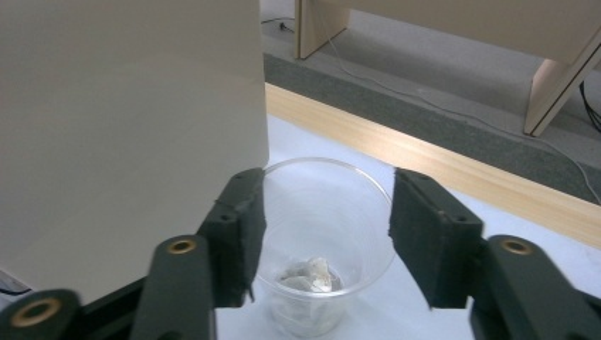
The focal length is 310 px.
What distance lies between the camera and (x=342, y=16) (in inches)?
75.37

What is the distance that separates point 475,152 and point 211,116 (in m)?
1.33

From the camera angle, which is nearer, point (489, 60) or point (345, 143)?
point (345, 143)

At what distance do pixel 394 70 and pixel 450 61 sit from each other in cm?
36.1

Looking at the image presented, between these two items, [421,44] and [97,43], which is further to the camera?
[421,44]

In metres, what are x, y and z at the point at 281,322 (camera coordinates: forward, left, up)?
(0.185, 0.011, -0.092)

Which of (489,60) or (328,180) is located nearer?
(328,180)

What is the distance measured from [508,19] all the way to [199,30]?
54.31 inches

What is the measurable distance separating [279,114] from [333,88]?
1.23 m

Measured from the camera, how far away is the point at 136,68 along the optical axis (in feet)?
0.39

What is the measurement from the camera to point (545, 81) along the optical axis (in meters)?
1.36

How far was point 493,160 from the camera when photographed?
1.23 metres

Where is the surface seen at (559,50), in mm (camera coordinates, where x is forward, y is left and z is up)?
(1108, -939, 433)

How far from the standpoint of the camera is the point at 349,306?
197mm

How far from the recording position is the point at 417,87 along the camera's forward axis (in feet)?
5.12

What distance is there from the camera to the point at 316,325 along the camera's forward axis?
0.17 meters

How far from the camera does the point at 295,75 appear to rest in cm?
160.6

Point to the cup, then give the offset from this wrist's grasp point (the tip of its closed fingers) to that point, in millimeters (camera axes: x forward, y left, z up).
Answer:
(326, 166), offset (44, -5, 8)
